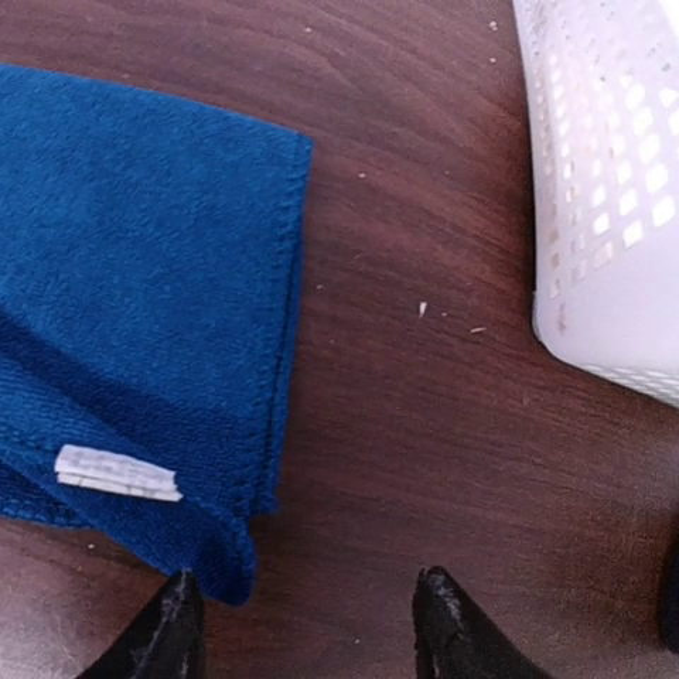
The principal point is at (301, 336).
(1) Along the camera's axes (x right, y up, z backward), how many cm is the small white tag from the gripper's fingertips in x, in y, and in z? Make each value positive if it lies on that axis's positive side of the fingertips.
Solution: (-4.7, 2.7, 0.0)
